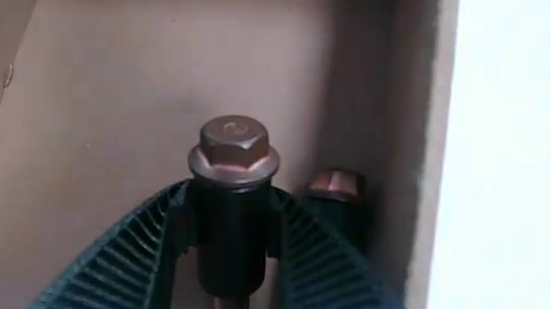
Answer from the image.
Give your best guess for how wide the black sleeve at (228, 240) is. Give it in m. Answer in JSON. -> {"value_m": 0.020}
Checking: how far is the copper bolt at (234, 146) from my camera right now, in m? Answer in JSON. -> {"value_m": 0.111}
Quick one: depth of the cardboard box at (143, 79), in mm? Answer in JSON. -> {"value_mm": 172}
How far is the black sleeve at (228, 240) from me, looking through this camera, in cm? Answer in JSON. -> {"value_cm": 12.0}
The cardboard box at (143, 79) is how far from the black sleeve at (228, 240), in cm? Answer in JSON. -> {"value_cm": 7.7}
